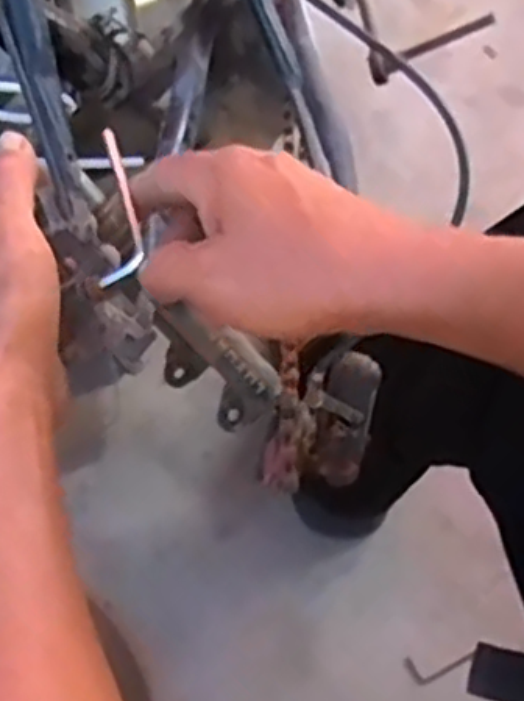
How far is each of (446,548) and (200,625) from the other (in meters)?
0.26

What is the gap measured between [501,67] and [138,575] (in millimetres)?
765

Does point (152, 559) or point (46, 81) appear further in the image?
point (152, 559)

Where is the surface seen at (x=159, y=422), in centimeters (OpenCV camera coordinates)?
(-10.5, 7.3, 89.9)

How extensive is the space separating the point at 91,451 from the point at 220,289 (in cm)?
56.0

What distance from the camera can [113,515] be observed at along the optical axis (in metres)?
0.86

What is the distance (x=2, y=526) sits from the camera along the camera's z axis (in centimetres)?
34.1

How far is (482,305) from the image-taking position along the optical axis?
340 millimetres

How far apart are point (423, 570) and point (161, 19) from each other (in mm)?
749

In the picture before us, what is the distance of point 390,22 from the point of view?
1.17 m

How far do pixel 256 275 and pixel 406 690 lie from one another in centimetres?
60.6

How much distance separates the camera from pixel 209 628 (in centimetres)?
83.5

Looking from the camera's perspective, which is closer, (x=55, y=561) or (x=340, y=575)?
(x=55, y=561)

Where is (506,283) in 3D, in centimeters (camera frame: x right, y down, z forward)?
(8.9, -2.4, 33.4)

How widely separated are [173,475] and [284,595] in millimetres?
163

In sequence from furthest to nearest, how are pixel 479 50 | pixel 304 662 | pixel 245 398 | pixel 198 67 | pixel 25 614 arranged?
pixel 479 50
pixel 304 662
pixel 245 398
pixel 198 67
pixel 25 614

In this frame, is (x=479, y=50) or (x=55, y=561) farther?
(x=479, y=50)

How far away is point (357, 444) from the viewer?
479 mm

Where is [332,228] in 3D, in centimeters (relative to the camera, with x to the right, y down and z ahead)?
(2.7, -4.7, 35.4)

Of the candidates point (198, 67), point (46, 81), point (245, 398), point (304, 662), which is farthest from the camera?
point (304, 662)

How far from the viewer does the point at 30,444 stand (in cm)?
36.9

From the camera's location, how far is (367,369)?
1.509 feet

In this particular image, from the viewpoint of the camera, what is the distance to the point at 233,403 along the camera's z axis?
2.479ft
